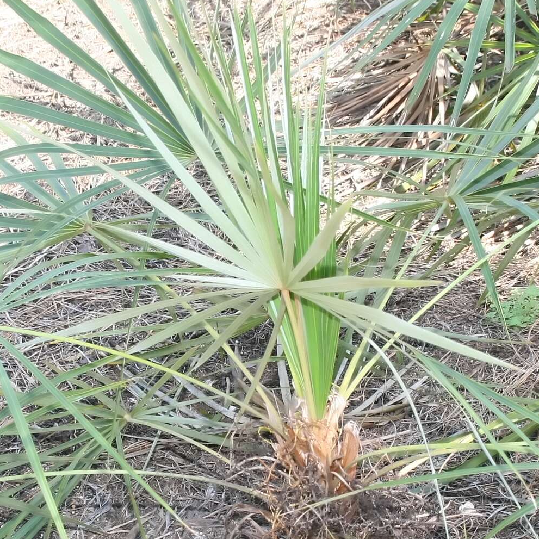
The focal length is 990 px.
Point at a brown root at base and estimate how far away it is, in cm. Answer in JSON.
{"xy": [320, 452], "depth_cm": 116.1}
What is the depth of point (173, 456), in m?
1.48
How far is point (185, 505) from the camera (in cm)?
142.9
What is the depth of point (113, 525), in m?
1.43
